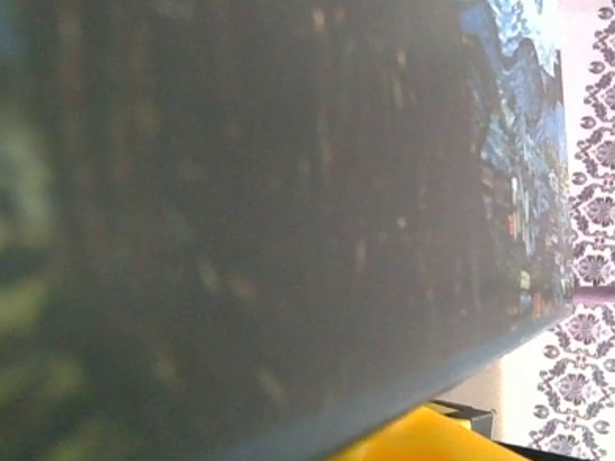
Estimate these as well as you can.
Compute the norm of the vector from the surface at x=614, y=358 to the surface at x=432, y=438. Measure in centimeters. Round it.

62 centimeters.

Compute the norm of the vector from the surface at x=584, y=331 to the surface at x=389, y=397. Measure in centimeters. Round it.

62 centimeters.

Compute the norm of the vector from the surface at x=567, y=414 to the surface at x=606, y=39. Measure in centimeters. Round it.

39 centimeters.

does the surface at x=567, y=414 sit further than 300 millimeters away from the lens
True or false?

True.

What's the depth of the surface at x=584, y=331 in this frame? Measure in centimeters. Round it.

63 centimeters.

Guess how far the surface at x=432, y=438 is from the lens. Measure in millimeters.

75 millimeters.

